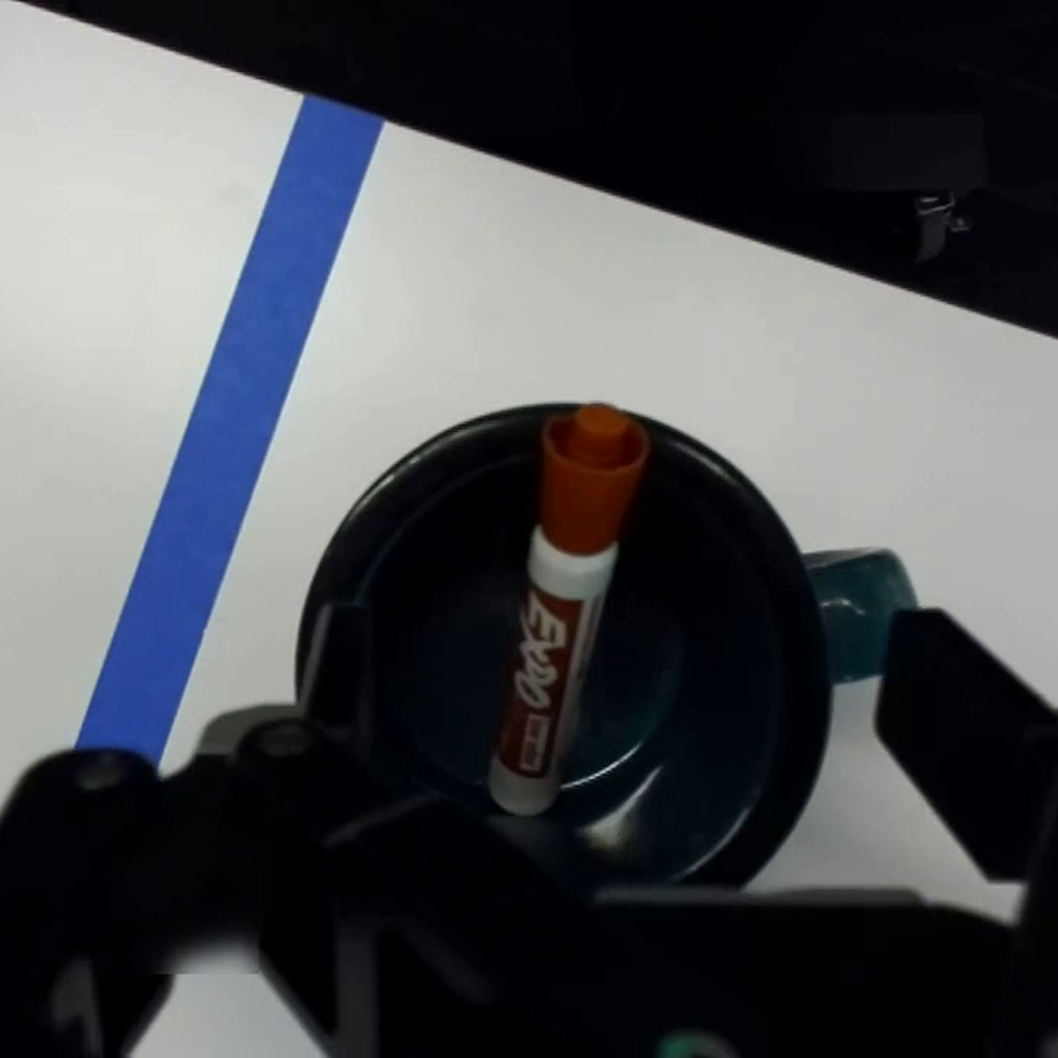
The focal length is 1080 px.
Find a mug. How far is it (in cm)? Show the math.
Pixel: (741, 619)
Edges: (355, 502), (818, 768)
Size in pixels = sqrt((818 - 355)**2 + (768 - 502)**2) = 534 px
Real size ~ 10.2 cm
Distance from the camera = focal length * real size / size in pixels = 1080 * 10.2 / 534 = 20.6 cm
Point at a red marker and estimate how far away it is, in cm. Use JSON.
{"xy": [597, 443], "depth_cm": 19.1}
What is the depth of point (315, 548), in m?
0.30
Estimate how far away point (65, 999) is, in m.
0.08
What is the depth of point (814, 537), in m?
0.30
